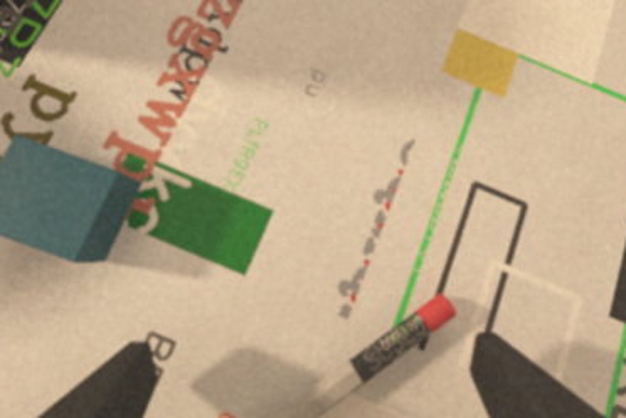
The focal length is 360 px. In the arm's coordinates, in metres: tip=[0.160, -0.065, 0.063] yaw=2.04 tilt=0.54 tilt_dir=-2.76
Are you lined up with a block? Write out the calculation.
Block: pixel (54, 203)
Spot straight below the gripper: (313, 346)
Offset right in the picture ≈ -0.081 m
Offset up in the picture ≈ 0.049 m
Picture right, in the arm's axes = (cos(yaw), sin(yaw)) = (cos(2.04), sin(2.04)) = (-0.452, 0.892)
Picture up, in the arm's axes = (-sin(yaw), cos(yaw)) = (-0.892, -0.452)
Move = offset right × picture right + offset up × picture up = -0.081 × (-0.452, 0.892) + 0.049 × (-0.892, -0.452) = (-0.007, -0.094) m
Goal = tip + move = (0.160, -0.065) + (-0.007, -0.094) = (0.153, -0.159) m
Length of the move = √((-0.007)² + (-0.094)²) = 0.094 m
Lined up (within 0.02 m)? 0.094 ≥ 0.02, so no
